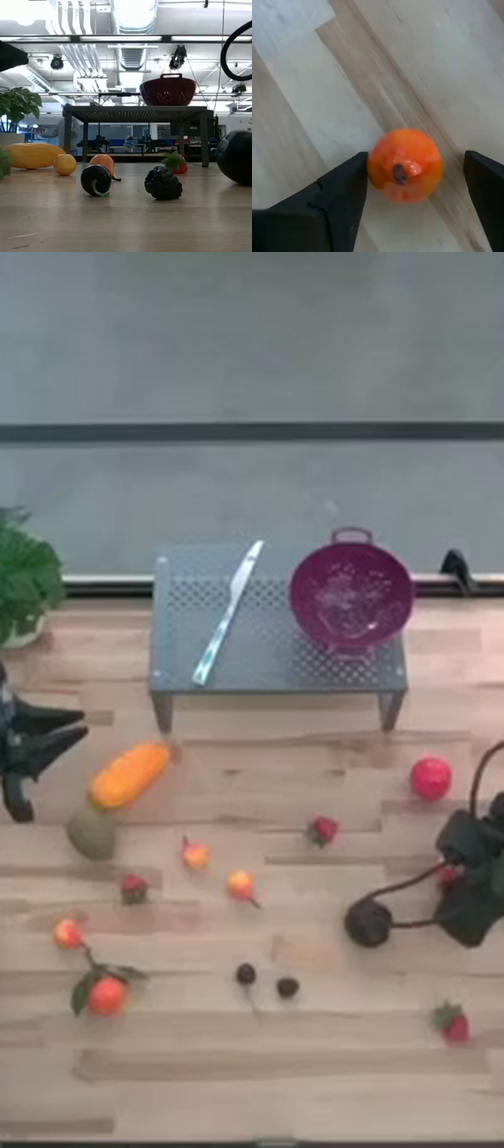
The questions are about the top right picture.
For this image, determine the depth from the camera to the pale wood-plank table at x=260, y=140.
approx. 118 mm

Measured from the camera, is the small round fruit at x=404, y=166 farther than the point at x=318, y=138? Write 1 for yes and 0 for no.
0

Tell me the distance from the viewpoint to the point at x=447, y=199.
approx. 106 mm

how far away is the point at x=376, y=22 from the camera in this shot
approx. 114 mm

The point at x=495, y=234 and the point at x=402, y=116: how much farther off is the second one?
approx. 34 mm

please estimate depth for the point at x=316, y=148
approx. 115 mm

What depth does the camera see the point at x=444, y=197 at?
approx. 106 mm

